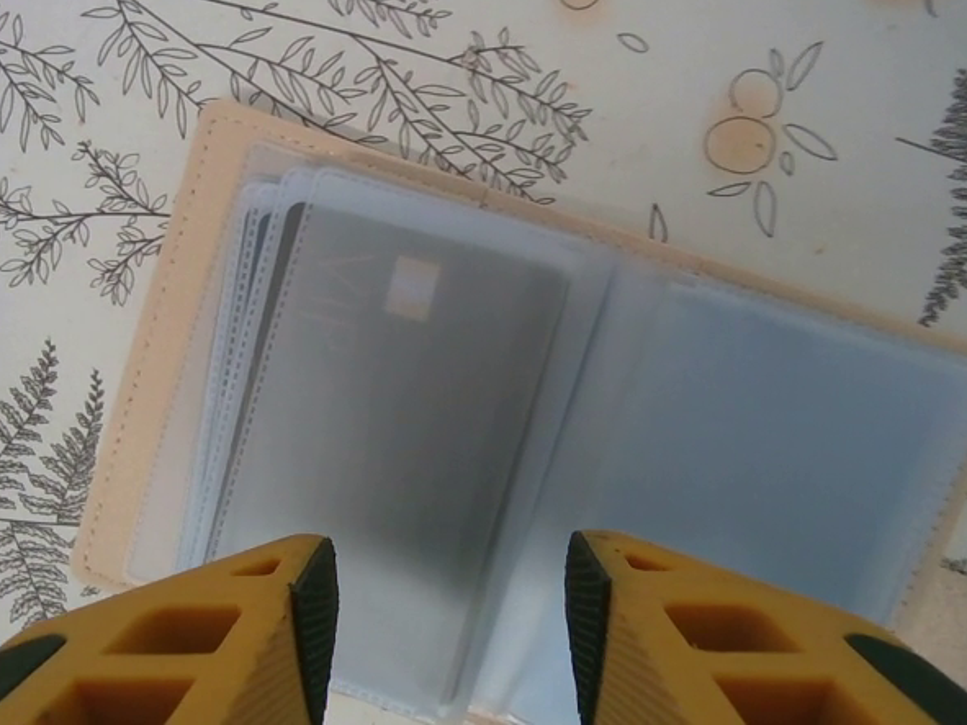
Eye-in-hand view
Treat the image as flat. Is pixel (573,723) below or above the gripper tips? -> below
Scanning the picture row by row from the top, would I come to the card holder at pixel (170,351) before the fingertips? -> yes
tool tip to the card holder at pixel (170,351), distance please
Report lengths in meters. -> 0.079
